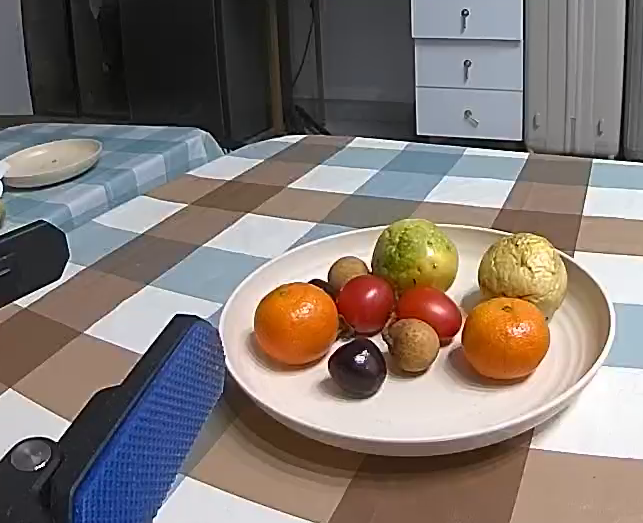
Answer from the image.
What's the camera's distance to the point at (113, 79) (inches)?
approx. 106.5 inches
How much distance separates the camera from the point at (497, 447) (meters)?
approx. 0.251 meters
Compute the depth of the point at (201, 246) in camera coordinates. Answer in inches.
approx. 18.5 inches
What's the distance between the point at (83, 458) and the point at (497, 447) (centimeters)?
approx. 20.9 centimeters
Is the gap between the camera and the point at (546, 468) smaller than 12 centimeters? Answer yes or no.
no
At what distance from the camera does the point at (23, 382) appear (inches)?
approx. 12.6 inches
